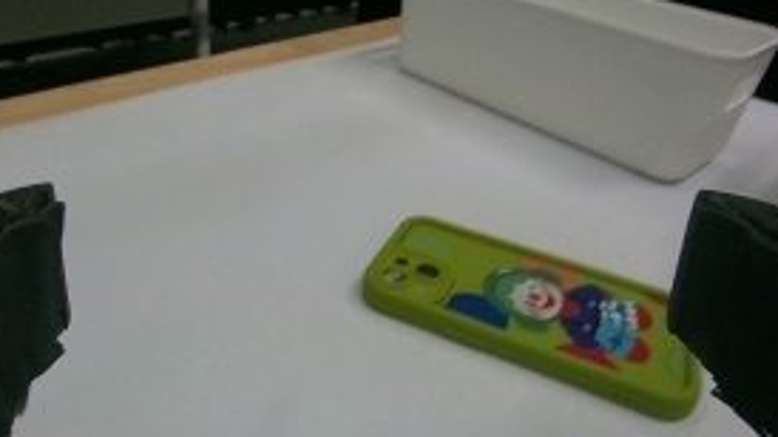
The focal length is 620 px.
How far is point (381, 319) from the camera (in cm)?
29.5
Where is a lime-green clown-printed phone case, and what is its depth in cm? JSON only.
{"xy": [523, 305], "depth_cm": 29.2}
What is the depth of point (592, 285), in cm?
30.7
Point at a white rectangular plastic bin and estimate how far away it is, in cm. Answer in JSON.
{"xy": [620, 66], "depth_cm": 40.5}
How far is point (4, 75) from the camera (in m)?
2.036
